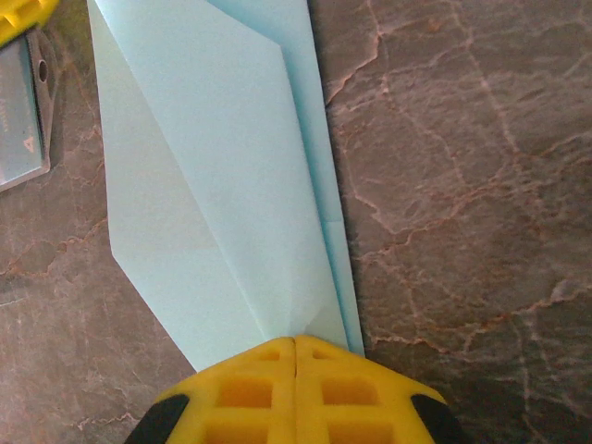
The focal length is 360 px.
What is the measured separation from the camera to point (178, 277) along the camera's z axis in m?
0.116

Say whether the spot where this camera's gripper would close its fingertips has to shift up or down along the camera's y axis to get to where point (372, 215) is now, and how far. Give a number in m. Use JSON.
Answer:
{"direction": "up", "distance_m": 0.036}

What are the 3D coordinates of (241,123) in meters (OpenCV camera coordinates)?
(-0.014, -0.023, 0.089)

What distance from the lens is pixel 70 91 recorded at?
5.90 inches

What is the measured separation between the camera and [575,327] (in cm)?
6.1

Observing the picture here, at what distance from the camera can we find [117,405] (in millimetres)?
150

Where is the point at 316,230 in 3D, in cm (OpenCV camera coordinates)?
(0.4, 0.3, 8.2)

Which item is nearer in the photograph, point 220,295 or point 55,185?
point 220,295

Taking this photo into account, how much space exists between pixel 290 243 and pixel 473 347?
0.044 meters

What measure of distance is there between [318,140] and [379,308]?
0.040 m

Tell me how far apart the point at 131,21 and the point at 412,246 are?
0.352ft

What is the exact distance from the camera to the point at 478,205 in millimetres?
67

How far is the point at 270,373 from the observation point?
0.071m

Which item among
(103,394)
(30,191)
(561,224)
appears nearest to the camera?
(561,224)

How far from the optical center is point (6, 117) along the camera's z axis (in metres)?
0.176

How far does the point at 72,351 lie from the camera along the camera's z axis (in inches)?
6.70

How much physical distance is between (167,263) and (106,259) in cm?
4.3

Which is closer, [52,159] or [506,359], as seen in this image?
[506,359]

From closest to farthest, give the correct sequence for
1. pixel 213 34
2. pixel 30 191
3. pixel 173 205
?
1. pixel 213 34
2. pixel 173 205
3. pixel 30 191

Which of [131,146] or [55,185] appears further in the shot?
[55,185]

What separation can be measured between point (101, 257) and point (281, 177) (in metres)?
0.103

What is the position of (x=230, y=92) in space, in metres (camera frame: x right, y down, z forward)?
(-0.017, -0.031, 0.089)

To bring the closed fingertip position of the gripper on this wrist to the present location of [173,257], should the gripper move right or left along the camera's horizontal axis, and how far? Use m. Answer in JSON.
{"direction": "left", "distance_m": 0.041}

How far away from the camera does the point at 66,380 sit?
0.581ft

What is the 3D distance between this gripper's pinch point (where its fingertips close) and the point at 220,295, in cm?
2.9

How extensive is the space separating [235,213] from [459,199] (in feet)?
0.178

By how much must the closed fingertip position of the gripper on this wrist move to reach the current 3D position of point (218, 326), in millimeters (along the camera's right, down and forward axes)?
(-24, -3, 14)
